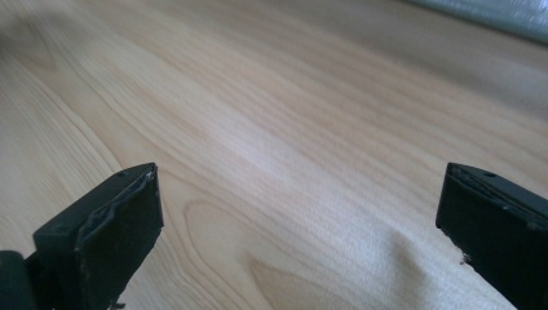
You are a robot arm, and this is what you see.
(1) Which one is closer to the lens, the spot at (185, 109) or the spot at (458, 237), in this image? Reply in plain English.
Solution: the spot at (458, 237)
(2) What's the spatial distance between the spot at (433, 169) and the spot at (366, 88), in cm? Reply in plain English.
Solution: About 5.9 centimeters.
(3) At what distance from the camera does the spot at (456, 222) appear, in cm? Reply in plain English.
Solution: The depth is 8.2 centimeters.
(4) Identify whichever of the spot at (433, 169) and the spot at (366, 88) lies farther from the camera. Reply in plain English.
Solution: I'd go with the spot at (366, 88).
(5) Camera distance of the spot at (385, 203), in cm? Reply in plain English.
Solution: It's roughly 12.6 centimeters from the lens.
(6) Along the viewing direction, how far away is the spot at (411, 129), in cm? Reply in plain English.
Solution: Close to 14.4 centimeters.
(7) Calculate the distance from the spot at (385, 203) to the spot at (458, 237). (in cm) Reply in plain English.
Solution: Best guess: 4.5 centimeters.
